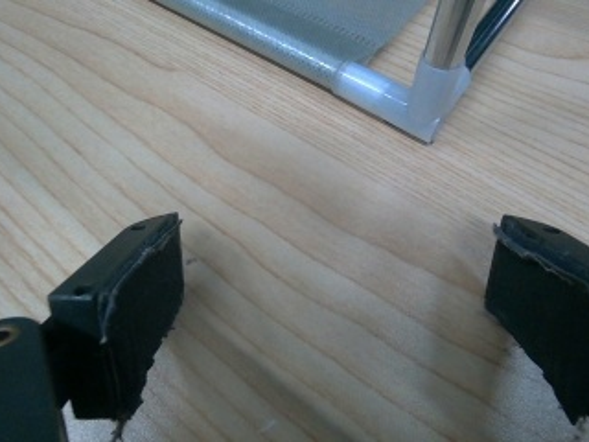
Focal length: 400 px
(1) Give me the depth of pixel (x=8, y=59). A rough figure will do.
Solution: about 15 cm
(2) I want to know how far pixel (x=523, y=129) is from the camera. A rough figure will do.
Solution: about 13 cm
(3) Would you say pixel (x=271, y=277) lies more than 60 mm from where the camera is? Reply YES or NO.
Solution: YES
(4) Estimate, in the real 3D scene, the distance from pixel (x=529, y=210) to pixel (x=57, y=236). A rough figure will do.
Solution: about 14 cm
